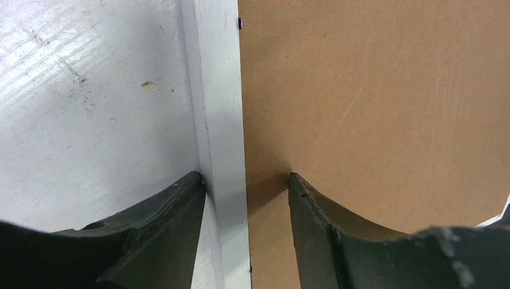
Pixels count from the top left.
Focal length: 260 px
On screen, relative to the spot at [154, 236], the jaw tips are higher.
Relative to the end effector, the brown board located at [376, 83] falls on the right.
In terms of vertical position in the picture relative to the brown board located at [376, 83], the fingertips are further down.
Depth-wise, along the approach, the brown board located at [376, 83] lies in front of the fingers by 5.1 centimeters.
